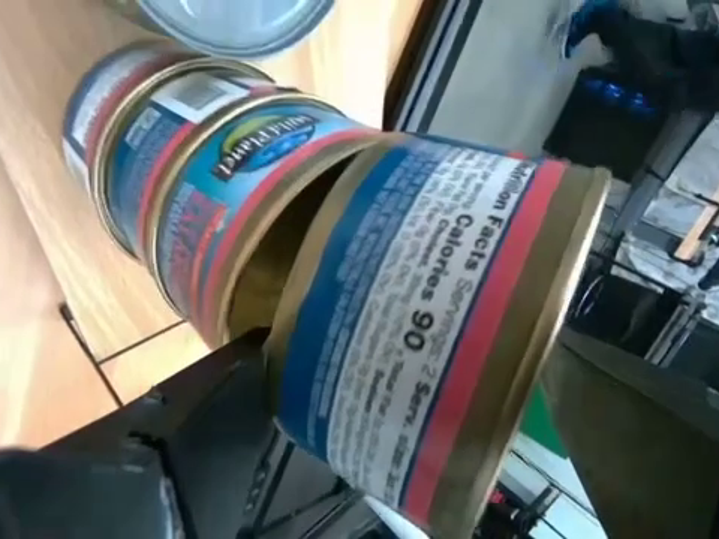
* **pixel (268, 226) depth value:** 11.7 centimetres
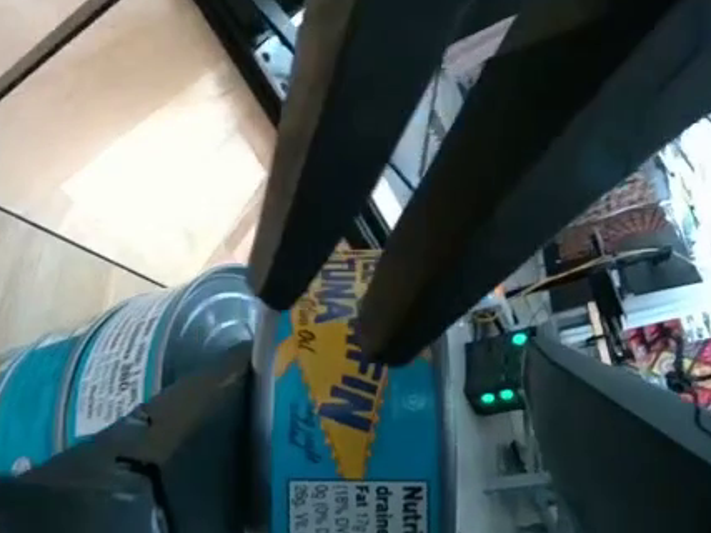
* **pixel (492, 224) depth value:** 6.6 centimetres
